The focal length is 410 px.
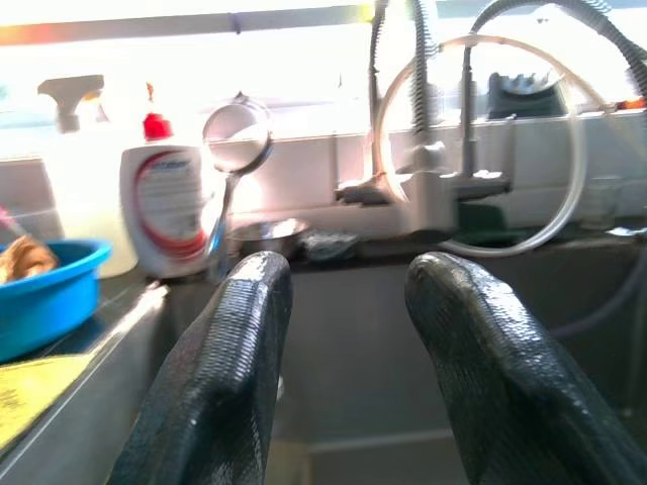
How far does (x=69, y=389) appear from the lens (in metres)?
0.218

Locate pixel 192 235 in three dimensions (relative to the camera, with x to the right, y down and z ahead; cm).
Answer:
(-12.3, -0.5, 37.4)

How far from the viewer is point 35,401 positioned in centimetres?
20.3

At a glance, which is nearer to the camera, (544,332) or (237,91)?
(544,332)

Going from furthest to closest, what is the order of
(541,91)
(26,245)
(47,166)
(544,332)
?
(541,91) > (47,166) > (26,245) > (544,332)

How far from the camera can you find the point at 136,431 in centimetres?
5.4

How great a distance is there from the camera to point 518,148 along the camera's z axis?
43.6cm

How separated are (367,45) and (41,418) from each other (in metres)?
0.362

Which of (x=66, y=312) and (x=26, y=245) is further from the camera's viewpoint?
(x=26, y=245)

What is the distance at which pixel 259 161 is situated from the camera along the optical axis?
1.282 feet

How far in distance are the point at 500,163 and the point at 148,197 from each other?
0.340m

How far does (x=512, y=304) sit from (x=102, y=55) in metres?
0.472

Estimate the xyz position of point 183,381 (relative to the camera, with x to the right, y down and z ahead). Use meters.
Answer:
(-0.020, 0.020, 0.056)

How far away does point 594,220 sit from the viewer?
434mm

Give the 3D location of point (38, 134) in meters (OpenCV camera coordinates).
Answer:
(-0.275, -0.102, 0.387)

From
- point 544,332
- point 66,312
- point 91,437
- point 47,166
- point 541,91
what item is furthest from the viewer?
point 541,91

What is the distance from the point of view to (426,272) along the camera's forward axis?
8.9 cm

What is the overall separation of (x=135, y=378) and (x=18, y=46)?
348 mm

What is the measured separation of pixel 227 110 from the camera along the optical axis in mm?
400

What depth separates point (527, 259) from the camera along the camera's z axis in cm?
39.9

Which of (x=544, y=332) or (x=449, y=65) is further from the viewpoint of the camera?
(x=449, y=65)

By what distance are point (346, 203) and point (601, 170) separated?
0.278 m

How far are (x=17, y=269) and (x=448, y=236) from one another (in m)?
0.320
